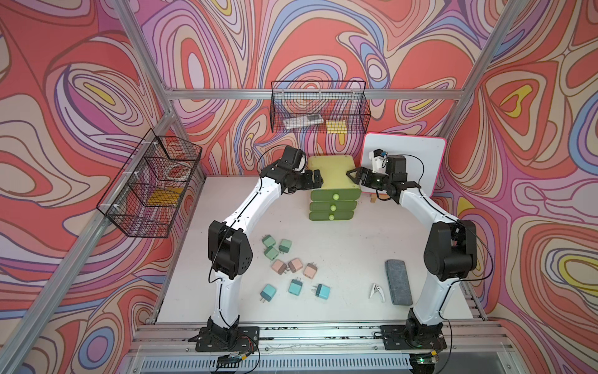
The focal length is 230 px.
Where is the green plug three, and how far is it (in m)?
(270, 252), 0.923 m
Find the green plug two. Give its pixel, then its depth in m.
(285, 244), 0.955 m
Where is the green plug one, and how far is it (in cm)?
(268, 240), 96.1 cm
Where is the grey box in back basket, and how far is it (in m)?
(297, 121), 0.903 m
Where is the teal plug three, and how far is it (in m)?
(323, 290), 0.833 m
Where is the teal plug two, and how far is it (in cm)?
(295, 286), 84.0 cm
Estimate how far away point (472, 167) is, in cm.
88.9
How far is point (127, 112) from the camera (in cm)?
73.3
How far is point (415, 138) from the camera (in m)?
0.98
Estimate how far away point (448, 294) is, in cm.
57.3
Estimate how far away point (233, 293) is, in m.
0.60
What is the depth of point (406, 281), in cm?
85.0
